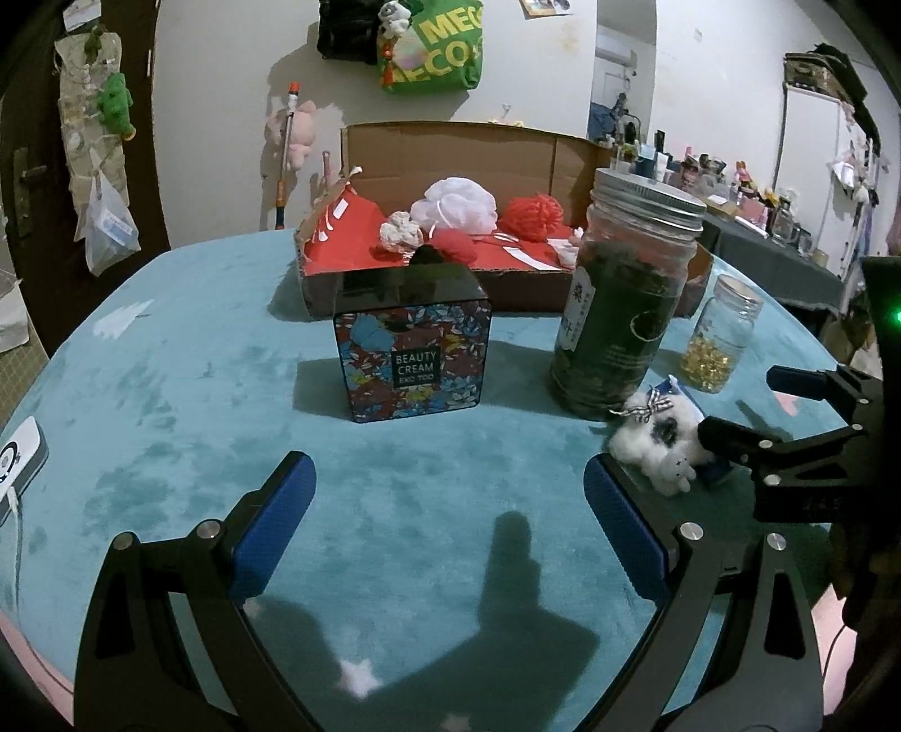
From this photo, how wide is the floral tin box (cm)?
Approximately 6.7 cm.
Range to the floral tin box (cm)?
Approximately 14.7 cm.
